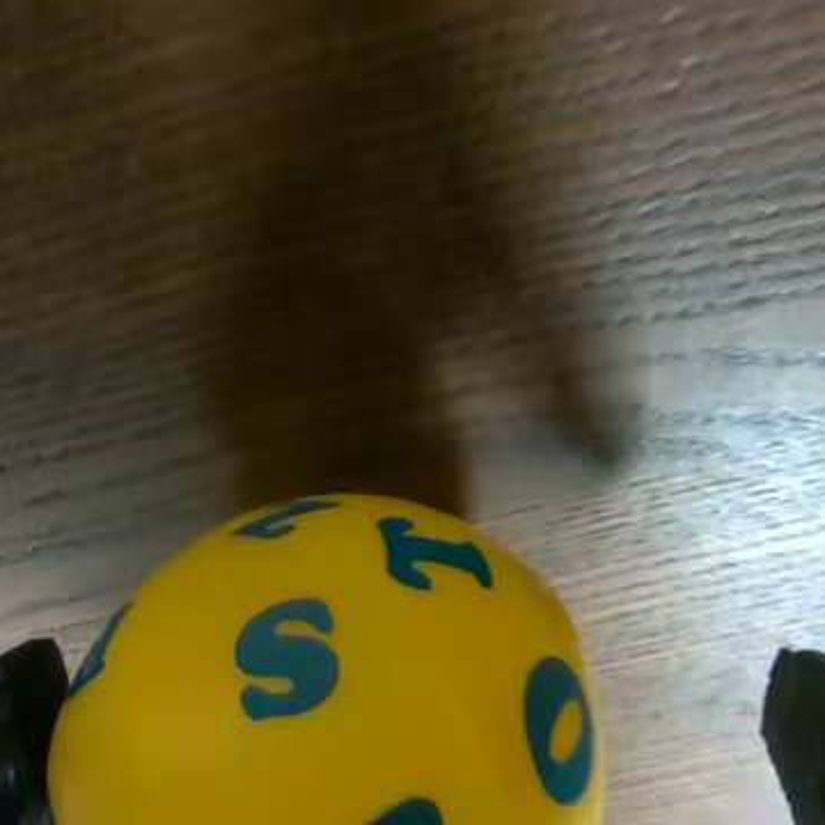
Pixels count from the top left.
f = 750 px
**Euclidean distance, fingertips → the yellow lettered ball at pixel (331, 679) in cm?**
3 cm.

